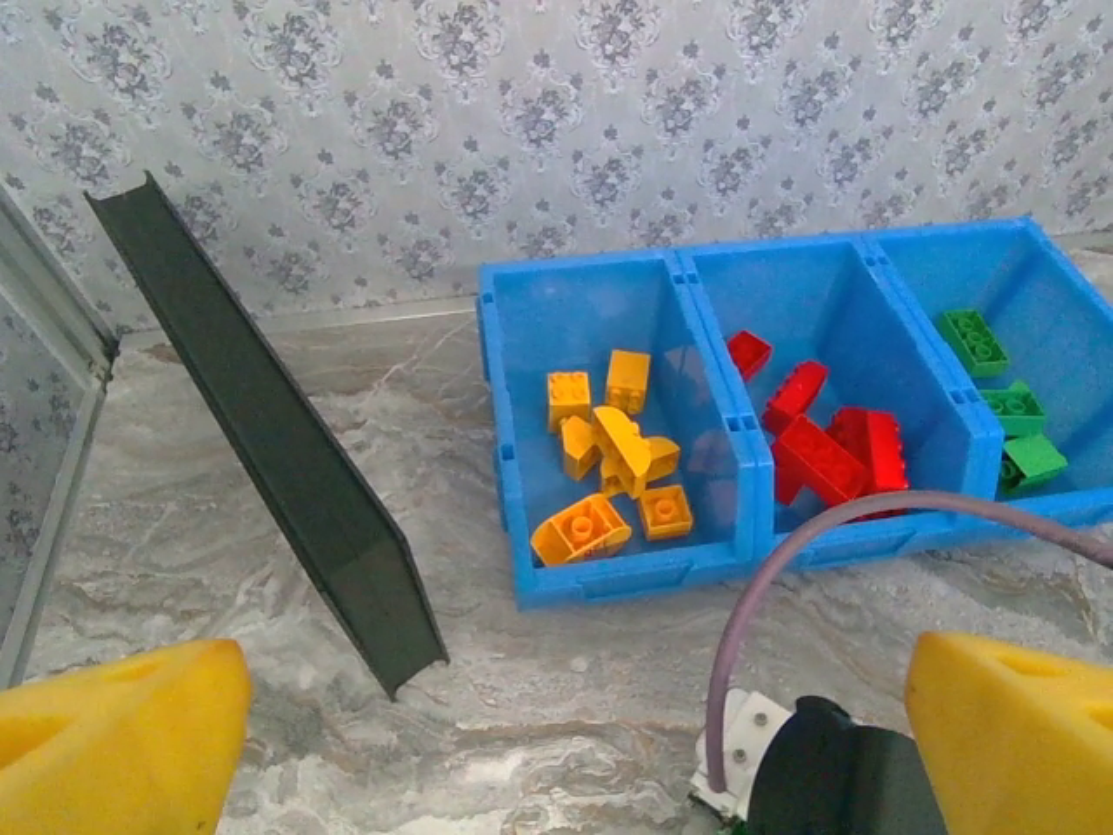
**Question:** If this photo were flipped top to bottom, which half would the green plastic block at x=964, y=329 appear in, right or left?
(1) left
(2) right
**Answer:** (2) right

**Question:** If the gripper were lined up over the red lego at x=797, y=392 but meant to reach the green plastic block at x=964, y=329, which way should it shift in the image, left or right?
(1) right
(2) left
**Answer:** (1) right

